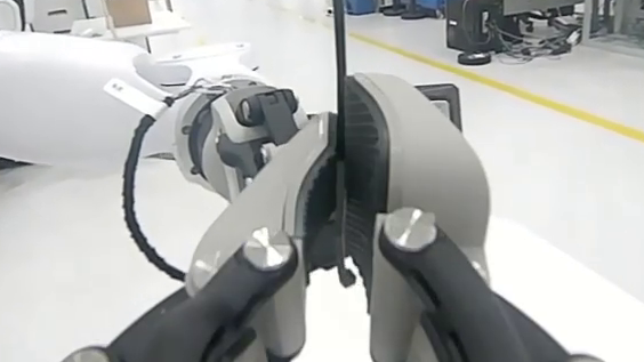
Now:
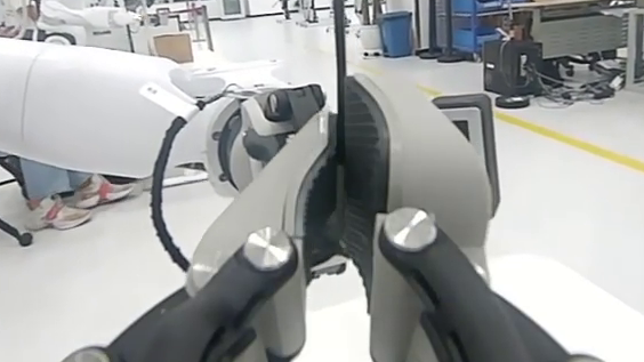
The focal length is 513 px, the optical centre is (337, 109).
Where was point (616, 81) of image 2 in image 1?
[572, 37]
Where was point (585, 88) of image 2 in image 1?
[543, 44]
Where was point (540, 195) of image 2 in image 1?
[501, 150]
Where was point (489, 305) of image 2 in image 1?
on the gripper
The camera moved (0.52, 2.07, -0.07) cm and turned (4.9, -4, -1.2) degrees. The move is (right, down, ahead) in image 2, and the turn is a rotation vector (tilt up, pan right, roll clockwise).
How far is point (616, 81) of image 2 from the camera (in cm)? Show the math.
Match in image 1: (572, 37)
Lens distortion: small
Without the rotation = (572, 37) rotated by (-4.9, 4, 1.2) degrees = (616, 85)
Shift in y = 85 - 81 = 4 px, too small to triangulate
Depth ≈ 391.4 cm
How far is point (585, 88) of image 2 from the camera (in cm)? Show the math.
Match in image 1: (543, 44)
Lens distortion: small
Without the rotation = (543, 44) rotated by (-4.9, 4, 1.2) degrees = (585, 92)
Shift in y = 92 - 88 = 4 px, too small to triangulate
Depth ≈ 380.8 cm
